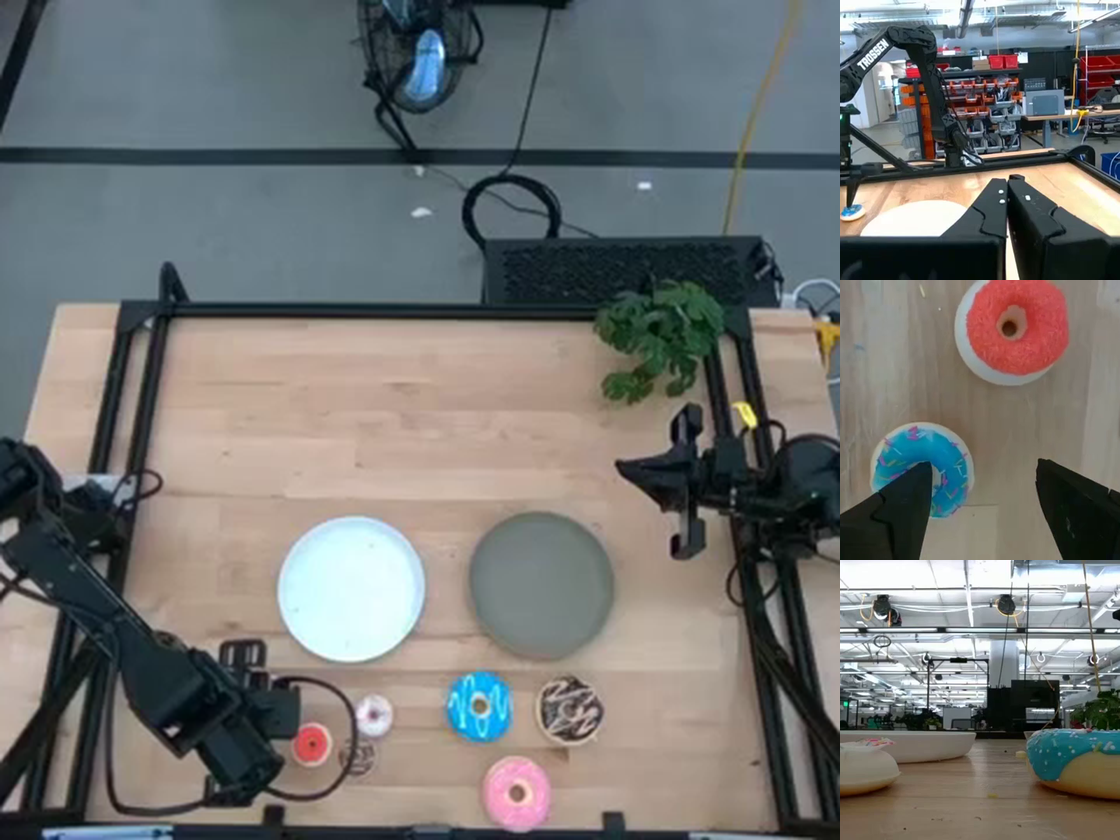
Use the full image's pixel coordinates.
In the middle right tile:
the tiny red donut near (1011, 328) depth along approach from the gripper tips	0.8 inches
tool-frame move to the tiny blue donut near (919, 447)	1.1 inches to the left / 0.2 inches up / 0.2 inches forward
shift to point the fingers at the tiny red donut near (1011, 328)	0.5 inches to the right / 2.2 inches up
